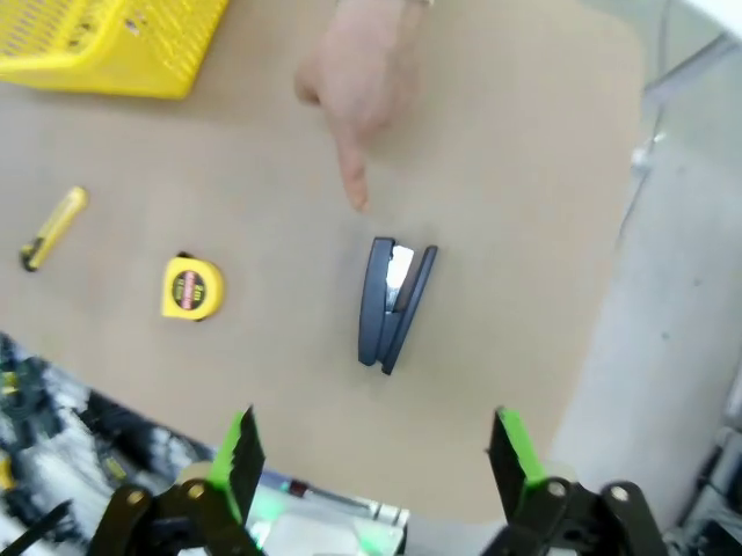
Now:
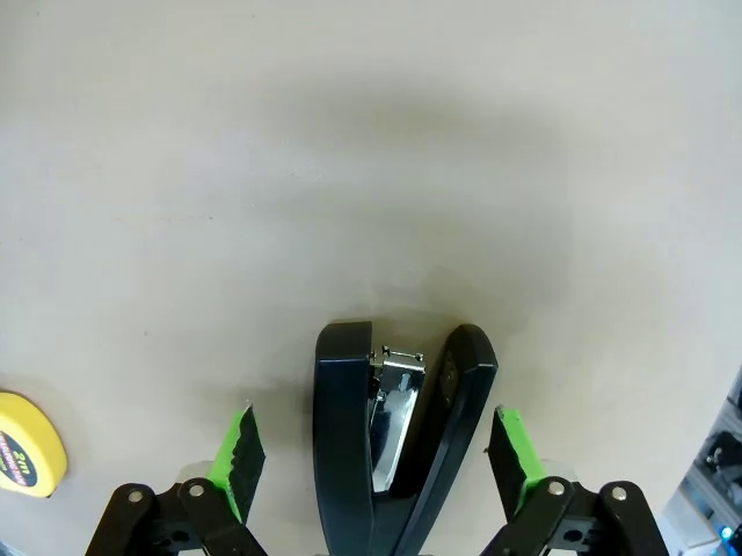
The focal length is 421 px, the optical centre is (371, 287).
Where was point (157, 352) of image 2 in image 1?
[302, 243]
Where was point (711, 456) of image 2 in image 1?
[697, 545]
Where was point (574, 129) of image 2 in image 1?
[481, 176]
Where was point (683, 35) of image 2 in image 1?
[543, 137]
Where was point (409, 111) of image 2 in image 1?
[417, 166]
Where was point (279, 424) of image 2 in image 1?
[348, 284]
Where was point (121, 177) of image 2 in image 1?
[307, 171]
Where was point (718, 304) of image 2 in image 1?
[569, 265]
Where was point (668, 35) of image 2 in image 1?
[534, 138]
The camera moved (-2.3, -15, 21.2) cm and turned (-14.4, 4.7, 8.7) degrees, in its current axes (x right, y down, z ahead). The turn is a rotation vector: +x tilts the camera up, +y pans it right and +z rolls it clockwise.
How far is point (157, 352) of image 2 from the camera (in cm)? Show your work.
Match in image 1: (302, 243)
Lens distortion: too large to triangulate
Depth: about 15.2 cm
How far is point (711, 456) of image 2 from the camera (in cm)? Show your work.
Match in image 1: (697, 545)
Lens distortion: too large to triangulate
Depth: about 120.4 cm
